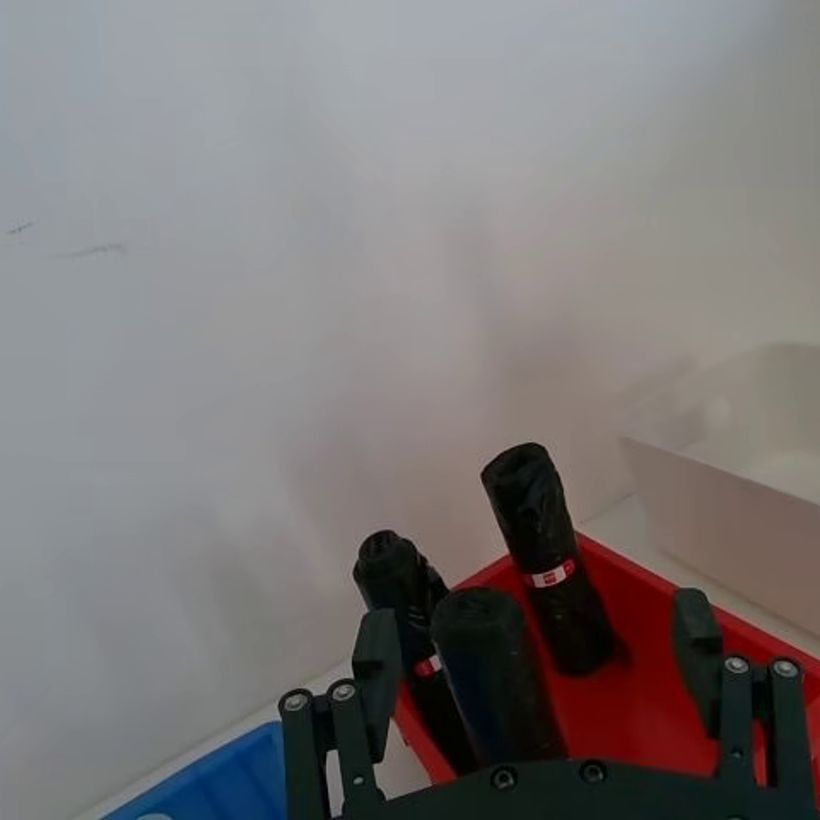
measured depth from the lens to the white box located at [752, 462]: 61.6 centimetres
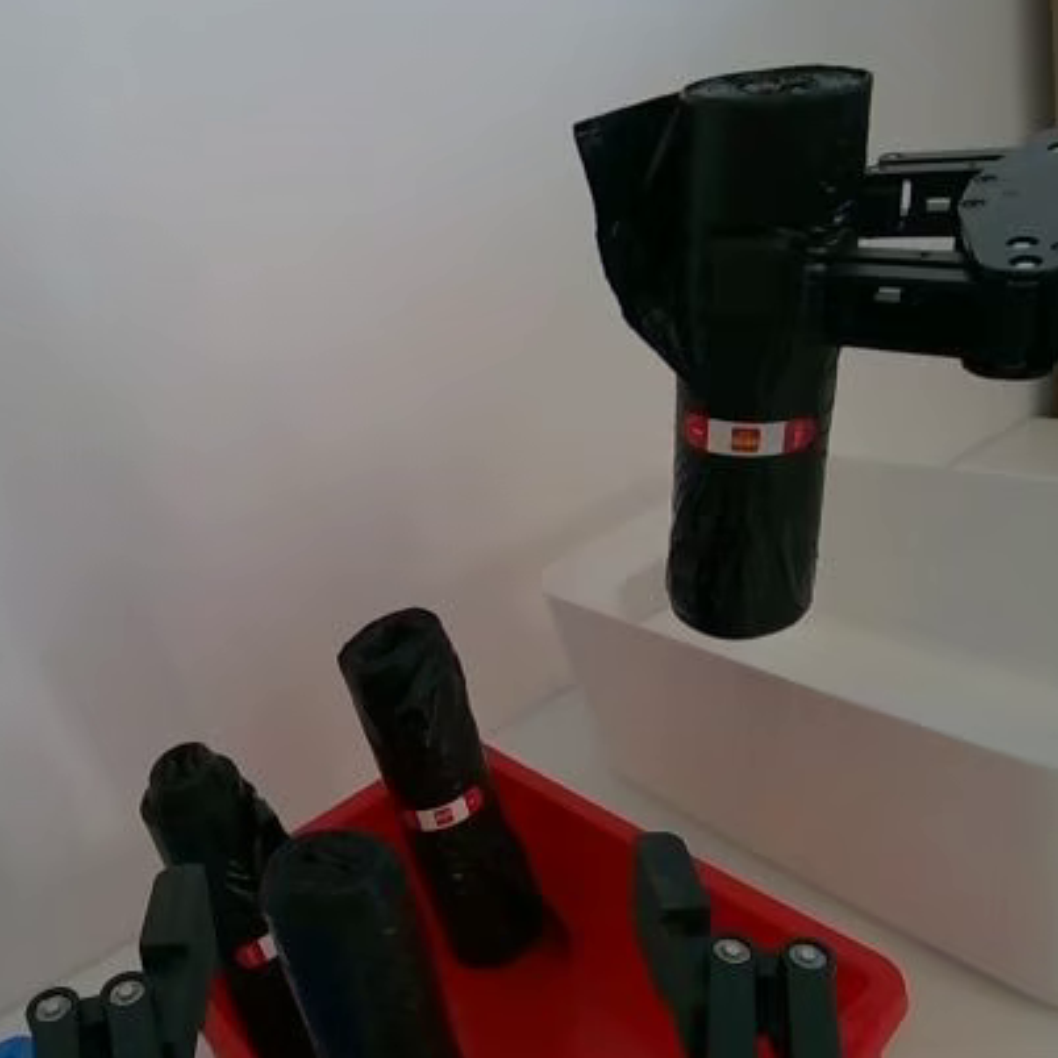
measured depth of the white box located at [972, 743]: 32.6 centimetres
